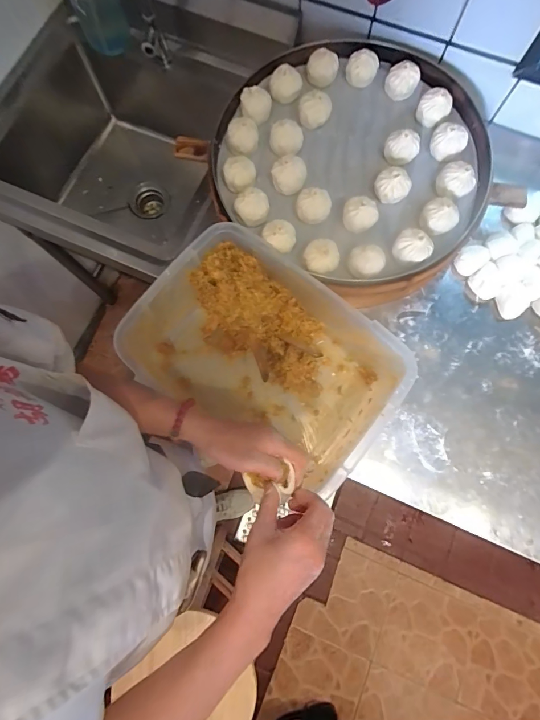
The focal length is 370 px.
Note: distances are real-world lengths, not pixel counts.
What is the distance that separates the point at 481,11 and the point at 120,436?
88.8cm

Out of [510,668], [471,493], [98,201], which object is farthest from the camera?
[510,668]

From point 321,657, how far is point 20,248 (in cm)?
157.7

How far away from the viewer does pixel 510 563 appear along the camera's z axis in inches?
50.48

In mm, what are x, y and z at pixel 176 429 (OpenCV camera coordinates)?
(-105, 78, 415)

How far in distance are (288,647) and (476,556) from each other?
2.386 feet

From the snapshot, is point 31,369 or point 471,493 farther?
point 471,493

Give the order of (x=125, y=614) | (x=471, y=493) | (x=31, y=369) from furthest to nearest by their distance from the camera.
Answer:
(x=471, y=493), (x=31, y=369), (x=125, y=614)

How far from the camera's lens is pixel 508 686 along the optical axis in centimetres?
120.9

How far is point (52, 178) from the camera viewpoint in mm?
1173

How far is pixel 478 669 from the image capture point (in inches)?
48.20

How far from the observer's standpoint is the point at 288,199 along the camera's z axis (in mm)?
668

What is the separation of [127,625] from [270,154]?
72.6 centimetres

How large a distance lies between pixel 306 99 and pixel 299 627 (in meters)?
1.524

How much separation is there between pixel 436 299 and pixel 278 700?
137.8 centimetres

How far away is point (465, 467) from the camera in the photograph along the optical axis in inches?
25.08

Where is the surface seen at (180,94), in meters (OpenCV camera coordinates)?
(-0.234, -0.694, 0.961)

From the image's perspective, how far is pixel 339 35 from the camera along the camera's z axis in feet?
2.442

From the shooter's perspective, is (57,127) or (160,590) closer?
(160,590)

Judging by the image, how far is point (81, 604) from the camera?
234mm

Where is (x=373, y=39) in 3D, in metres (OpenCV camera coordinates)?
(0.205, -0.632, 0.725)

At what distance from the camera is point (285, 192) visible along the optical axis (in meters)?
0.671

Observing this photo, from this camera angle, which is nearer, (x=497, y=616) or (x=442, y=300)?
(x=442, y=300)
